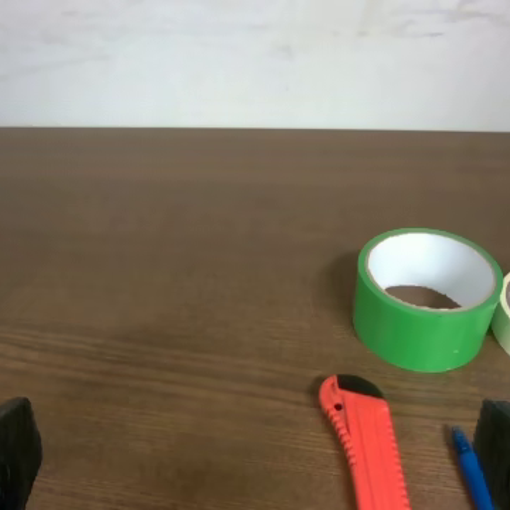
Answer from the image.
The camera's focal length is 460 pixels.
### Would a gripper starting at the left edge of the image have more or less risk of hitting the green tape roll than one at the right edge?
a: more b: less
b: less

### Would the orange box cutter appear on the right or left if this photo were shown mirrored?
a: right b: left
b: left

